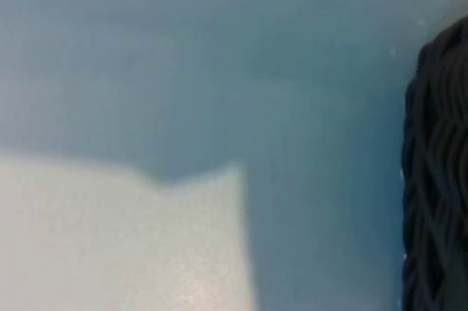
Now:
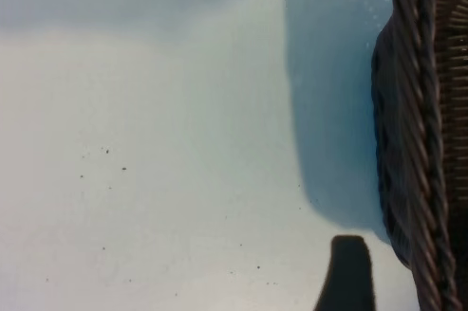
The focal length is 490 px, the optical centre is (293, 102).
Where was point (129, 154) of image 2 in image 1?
out of view
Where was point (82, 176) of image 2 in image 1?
out of view
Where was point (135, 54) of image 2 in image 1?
out of view
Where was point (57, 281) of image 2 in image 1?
out of view
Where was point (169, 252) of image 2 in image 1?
out of view
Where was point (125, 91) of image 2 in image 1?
out of view
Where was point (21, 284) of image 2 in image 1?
out of view
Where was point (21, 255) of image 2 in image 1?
out of view
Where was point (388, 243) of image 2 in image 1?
out of view
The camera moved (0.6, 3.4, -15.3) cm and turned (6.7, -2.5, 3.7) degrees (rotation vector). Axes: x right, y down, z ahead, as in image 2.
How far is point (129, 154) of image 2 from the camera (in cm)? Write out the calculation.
Same point in image 1: out of view, so can't triangulate
Depth by eye ~ 24.9 cm
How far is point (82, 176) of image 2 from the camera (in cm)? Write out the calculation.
Same point in image 1: out of view, so can't triangulate
Depth by eye ~ 24.3 cm
